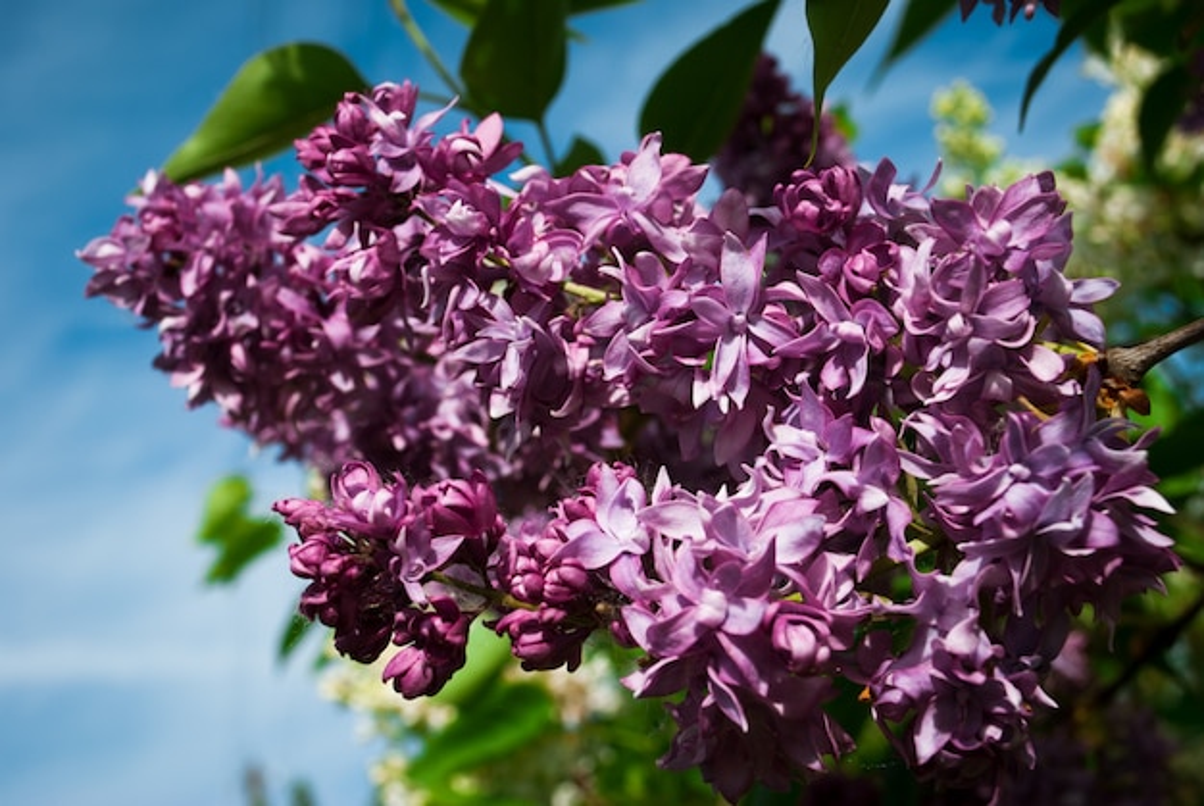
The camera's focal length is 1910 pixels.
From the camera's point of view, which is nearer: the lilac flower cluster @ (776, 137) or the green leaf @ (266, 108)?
The green leaf is closer.
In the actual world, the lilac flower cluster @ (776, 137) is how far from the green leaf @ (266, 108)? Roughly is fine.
Around 13 centimeters.
